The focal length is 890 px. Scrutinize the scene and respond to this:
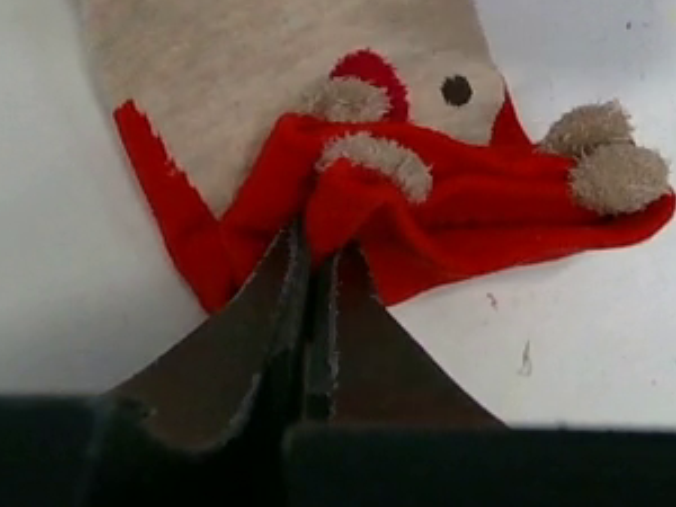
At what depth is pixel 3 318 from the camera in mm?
135

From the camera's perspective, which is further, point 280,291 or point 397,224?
point 397,224

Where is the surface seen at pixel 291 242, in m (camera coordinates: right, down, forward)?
(-0.007, -0.002, 0.138)

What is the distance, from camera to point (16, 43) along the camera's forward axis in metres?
0.139

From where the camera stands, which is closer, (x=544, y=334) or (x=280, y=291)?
(x=280, y=291)

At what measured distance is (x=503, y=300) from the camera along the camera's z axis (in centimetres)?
18.6

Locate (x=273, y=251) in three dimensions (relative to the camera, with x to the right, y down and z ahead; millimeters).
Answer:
(-9, -1, 133)

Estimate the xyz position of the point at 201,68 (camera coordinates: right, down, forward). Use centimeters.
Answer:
(-2.3, -3.1, 14.7)

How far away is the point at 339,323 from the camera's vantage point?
103 mm

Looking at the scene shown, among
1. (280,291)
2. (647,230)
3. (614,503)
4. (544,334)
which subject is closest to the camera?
(614,503)

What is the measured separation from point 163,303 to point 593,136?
0.270 ft

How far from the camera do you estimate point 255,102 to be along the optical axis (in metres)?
0.150

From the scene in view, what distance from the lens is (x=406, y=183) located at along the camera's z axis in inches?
5.73

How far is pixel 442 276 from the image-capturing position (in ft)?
0.525

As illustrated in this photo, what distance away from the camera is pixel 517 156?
0.512 ft

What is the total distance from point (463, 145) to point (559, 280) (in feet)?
0.189

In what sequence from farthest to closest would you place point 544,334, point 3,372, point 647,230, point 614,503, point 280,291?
point 544,334 → point 647,230 → point 3,372 → point 280,291 → point 614,503

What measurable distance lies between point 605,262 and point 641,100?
4.6 cm

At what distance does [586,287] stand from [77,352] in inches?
4.48

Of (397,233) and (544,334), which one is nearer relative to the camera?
(397,233)

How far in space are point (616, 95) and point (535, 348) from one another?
6.9 centimetres

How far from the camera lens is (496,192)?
15.1 cm

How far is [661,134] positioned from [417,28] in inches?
3.31
